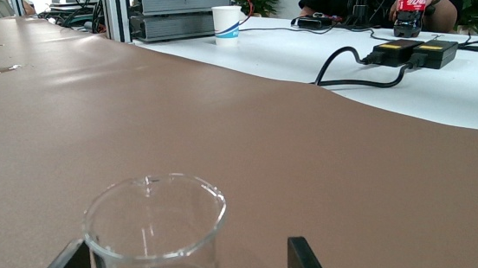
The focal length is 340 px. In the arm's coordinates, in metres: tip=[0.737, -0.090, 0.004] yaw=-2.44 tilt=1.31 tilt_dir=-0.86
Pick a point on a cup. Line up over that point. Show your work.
Cup: pixel (151, 226)
Spot straight below the gripper: (190, 241)
Offset right in the image: about -0.022 m
Offset up in the image: about 0.012 m
Image right, in the arm's axes = (cos(yaw), sin(yaw)) = (cos(-2.44), sin(-2.44)) = (-0.764, -0.645)
Image up, in the arm's axes = (-sin(yaw), cos(yaw)) = (0.645, -0.764)
Move = offset right * image right + offset up * image up = -0.022 * (-0.764, -0.645) + 0.012 * (0.645, -0.764) = (0.025, 0.005) m
New position = tip + move = (0.737, -0.090) + (0.025, 0.005) = (0.762, -0.085) m
Distance to move = sqrt(0.025^2 + 0.005^2) = 0.025 m
Lined up before the move (within 0.02 m)? 0.025 >= 0.02, so no
